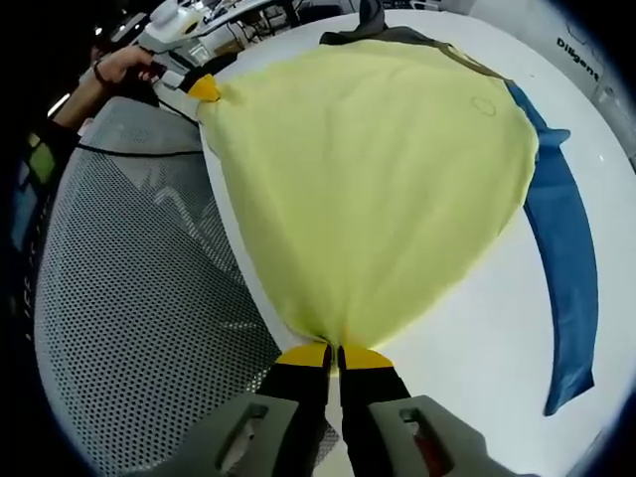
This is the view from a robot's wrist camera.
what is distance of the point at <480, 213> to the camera 12.1 centimetres
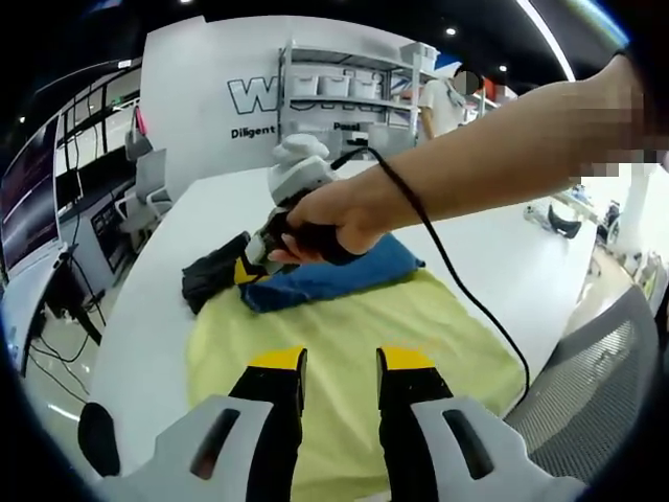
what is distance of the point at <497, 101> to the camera 301.4 centimetres
